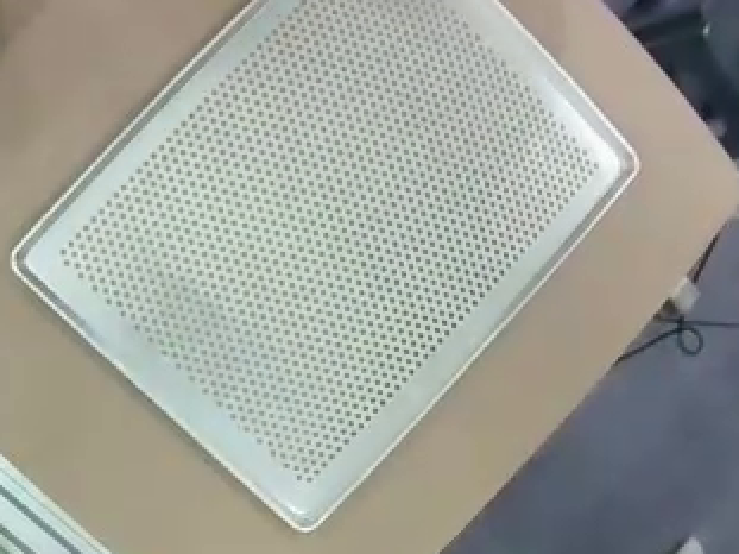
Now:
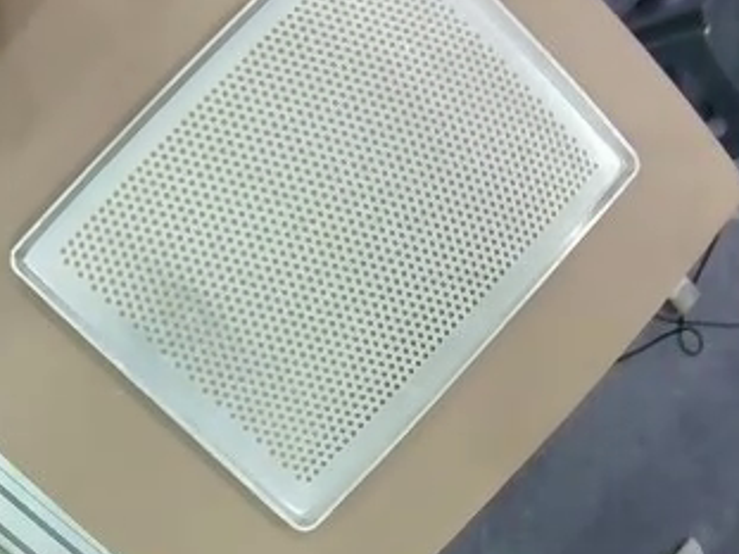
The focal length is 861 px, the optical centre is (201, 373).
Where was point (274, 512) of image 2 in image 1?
[274, 513]
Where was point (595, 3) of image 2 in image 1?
[594, 3]
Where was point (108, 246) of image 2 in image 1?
[108, 247]
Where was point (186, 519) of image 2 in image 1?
[186, 520]
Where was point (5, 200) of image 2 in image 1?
[6, 202]
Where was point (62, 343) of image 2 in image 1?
[63, 344]
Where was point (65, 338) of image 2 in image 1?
[65, 340]
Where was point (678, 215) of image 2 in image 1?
[677, 215]
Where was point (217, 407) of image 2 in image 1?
[217, 408]
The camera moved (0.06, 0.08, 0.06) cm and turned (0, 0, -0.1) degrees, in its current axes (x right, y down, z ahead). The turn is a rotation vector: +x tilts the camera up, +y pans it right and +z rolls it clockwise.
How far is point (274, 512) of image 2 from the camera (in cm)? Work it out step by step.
Match in image 1: (274, 513)
Lens distortion: small
Without the rotation = (274, 513) rotated by (0, 0, 0.1) degrees = (274, 513)
Shift in y = 513 - 512 = 1 px, too small to triangulate
Depth ≈ 65.1 cm
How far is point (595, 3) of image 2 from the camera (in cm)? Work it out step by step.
Match in image 1: (594, 3)
Lens distortion: too large to triangulate
Depth ≈ 61.4 cm
